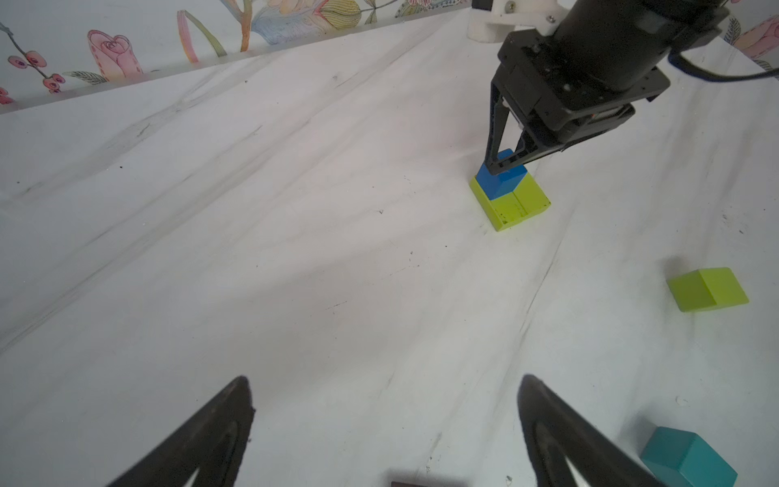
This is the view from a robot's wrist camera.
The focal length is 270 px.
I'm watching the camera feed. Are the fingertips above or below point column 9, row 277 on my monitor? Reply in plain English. In the picture, the fingertips are below point column 9, row 277.
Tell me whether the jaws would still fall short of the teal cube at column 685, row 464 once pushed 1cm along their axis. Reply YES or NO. YES.
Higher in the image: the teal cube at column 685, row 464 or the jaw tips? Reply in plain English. The jaw tips are higher in the image.
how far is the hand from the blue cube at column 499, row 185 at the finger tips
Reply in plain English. Around 22.3cm, I'd say.
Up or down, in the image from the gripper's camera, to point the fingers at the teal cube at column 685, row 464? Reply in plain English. Shift down.
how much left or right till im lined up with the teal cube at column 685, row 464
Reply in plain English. It's 20.3cm to the right.
